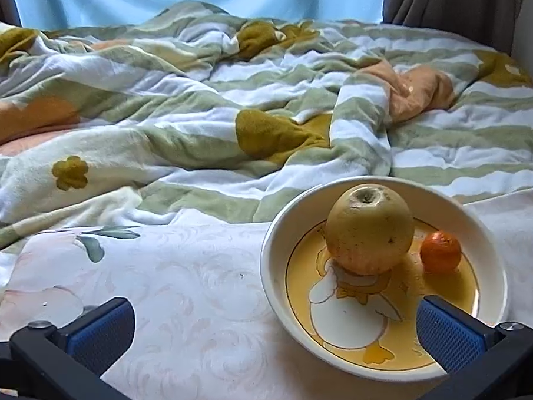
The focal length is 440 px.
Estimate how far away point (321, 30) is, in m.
1.06
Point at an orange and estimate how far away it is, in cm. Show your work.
Position in the image: (439, 251)
Edge pixels: (440, 231), (440, 273)
Span in the image = 273 - 231 = 42 px
Physical span ≈ 3.3 cm
Depth = focal length * physical span / span in the image = 440 * 3.3 / 42 = 34.6 cm
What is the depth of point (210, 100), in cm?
78.4
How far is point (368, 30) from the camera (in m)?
1.15
